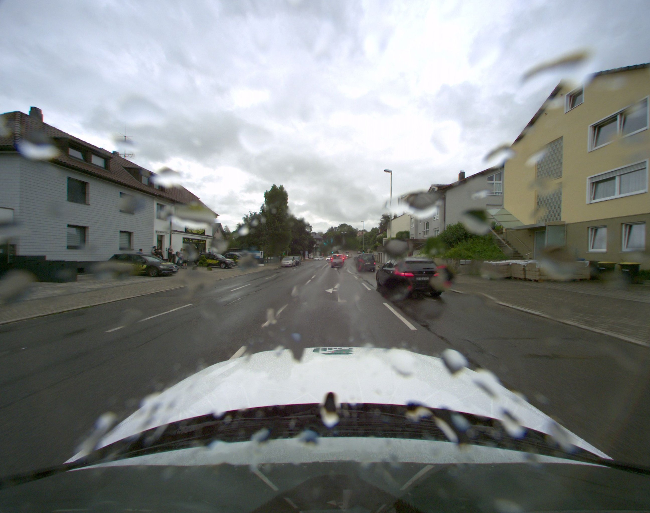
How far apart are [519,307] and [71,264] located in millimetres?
19212

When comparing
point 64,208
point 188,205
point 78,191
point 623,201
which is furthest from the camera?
point 188,205

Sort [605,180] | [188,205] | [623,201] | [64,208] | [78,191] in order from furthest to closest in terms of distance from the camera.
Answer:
[188,205], [78,191], [64,208], [605,180], [623,201]

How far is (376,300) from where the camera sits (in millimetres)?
8349

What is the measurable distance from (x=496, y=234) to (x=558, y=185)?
647 cm

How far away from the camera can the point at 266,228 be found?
4177cm

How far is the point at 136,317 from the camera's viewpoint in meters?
6.27

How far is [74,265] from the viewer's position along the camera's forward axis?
40.9ft

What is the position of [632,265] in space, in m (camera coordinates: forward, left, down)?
(10.57, -13.14, 0.46)

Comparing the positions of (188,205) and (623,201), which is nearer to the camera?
(623,201)

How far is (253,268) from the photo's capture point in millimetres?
28462

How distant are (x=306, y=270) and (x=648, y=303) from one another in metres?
23.6

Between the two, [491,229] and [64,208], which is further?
[491,229]

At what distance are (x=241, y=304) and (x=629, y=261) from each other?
17.2m

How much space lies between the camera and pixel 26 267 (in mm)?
12124

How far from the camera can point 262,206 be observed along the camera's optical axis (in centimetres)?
4524

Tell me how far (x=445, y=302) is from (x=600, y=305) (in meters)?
3.91

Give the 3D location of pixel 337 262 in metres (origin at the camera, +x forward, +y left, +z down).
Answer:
(33.10, -1.09, 0.96)

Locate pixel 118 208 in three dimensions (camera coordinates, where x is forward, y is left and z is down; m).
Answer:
(17.95, 15.57, -3.37)

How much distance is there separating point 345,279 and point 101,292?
12.1 meters

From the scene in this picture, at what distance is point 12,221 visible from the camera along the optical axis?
1231 cm

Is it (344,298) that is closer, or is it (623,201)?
(344,298)

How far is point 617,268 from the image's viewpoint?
11687mm
